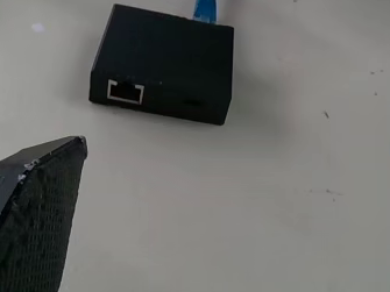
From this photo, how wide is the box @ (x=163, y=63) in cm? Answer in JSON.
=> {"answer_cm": 5.4}
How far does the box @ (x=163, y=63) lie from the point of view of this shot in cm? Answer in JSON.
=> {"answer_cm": 18.4}
